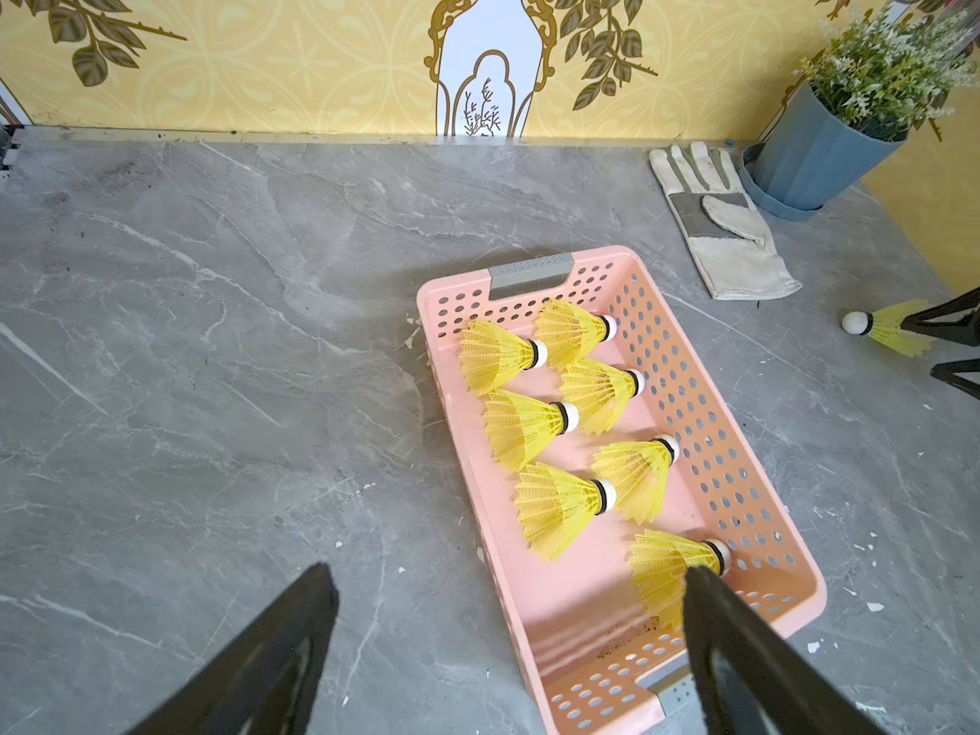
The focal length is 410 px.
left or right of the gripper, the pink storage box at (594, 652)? right
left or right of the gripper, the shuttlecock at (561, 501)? right
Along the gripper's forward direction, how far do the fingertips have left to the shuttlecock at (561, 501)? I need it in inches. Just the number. 6.4
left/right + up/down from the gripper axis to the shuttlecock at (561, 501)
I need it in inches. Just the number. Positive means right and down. [1.8, 5.4]
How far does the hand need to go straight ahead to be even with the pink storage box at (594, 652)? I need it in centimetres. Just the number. 11.7
